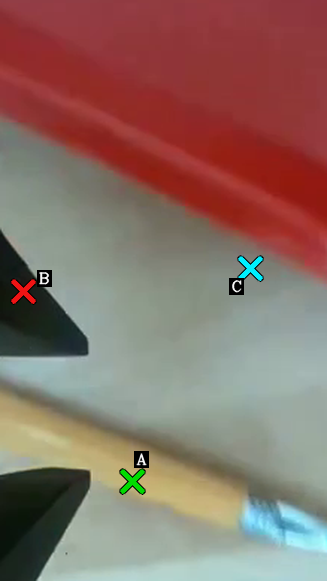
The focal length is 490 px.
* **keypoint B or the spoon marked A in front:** keypoint B
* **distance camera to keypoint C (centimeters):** 12
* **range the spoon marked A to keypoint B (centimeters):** 8
